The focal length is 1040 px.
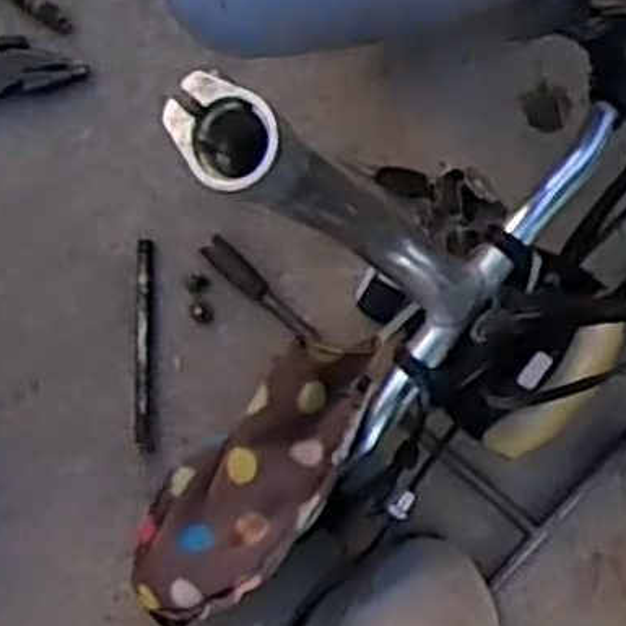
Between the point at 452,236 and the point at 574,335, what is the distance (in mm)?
119

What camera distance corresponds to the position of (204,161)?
40.1cm

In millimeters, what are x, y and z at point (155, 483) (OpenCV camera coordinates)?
(-108, 118, 711)

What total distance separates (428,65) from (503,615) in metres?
0.368

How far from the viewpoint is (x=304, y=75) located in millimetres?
704

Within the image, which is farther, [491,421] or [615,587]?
[615,587]

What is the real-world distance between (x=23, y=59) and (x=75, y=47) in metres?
0.035

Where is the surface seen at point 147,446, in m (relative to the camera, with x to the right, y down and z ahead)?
(-0.113, 0.092, 0.707)

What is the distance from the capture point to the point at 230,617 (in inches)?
26.87

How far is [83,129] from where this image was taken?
28.40 inches

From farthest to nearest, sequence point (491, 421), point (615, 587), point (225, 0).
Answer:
point (615, 587) > point (491, 421) > point (225, 0)

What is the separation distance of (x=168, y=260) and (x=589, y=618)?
376 millimetres

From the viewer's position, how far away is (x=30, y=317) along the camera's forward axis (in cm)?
71.0

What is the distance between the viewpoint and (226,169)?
0.421 metres

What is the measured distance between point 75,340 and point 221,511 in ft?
0.515

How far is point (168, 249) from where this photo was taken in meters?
0.716

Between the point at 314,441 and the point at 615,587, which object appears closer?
the point at 314,441

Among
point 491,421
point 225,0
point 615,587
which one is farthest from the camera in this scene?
point 615,587

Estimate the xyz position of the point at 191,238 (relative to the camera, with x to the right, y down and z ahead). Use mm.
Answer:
(-81, -47, 712)

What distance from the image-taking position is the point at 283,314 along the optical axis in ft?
2.298

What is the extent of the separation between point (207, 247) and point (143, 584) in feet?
0.733

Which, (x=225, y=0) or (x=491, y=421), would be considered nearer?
(x=225, y=0)

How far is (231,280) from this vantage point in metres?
0.702
